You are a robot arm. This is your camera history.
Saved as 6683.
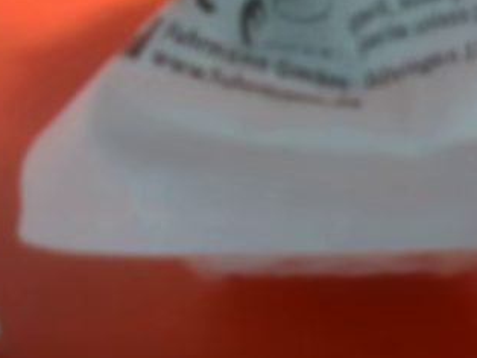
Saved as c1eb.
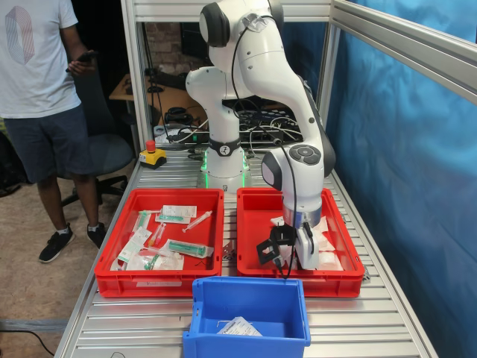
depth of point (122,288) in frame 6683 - 10.7 cm
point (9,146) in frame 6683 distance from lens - 11.8 cm
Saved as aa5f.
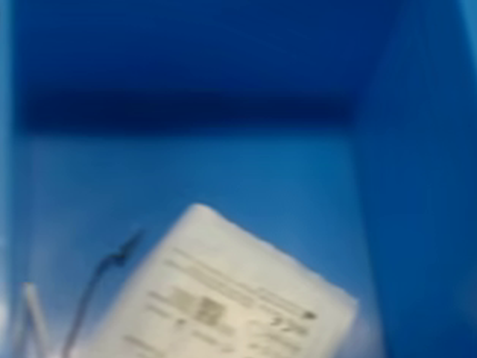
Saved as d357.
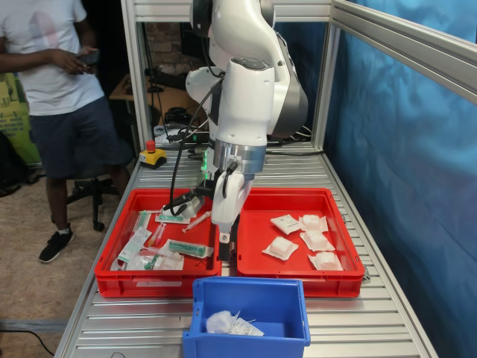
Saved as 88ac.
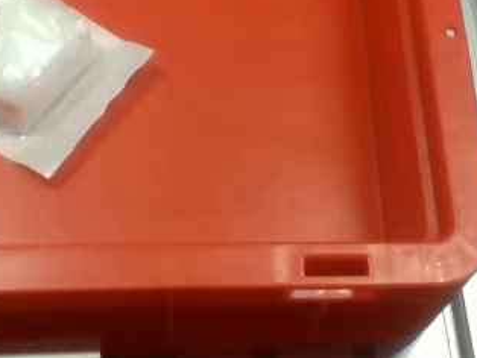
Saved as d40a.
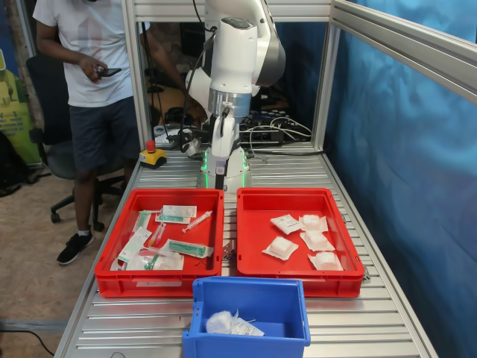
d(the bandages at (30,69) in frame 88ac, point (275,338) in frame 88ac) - 14.5 cm
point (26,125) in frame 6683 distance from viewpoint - 12.0 cm
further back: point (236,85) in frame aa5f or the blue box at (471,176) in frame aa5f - point (236,85) in frame aa5f
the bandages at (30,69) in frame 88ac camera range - 37.9 cm
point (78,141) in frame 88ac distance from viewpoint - 39.0 cm
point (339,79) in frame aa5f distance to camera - 37.4 cm
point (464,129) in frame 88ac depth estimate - 32.5 cm
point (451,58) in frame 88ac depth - 33.7 cm
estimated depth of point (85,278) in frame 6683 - 10.8 cm
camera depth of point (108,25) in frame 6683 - 12.9 cm
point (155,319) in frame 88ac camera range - 31.9 cm
